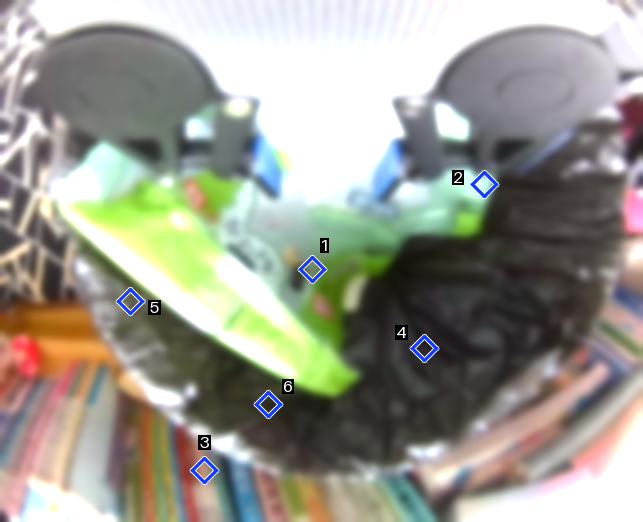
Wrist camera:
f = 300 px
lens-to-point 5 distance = 98 mm
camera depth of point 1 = 209 mm
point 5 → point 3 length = 180 mm
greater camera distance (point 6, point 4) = point 4
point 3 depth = 189 mm
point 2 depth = 199 mm
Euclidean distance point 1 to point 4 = 93 mm
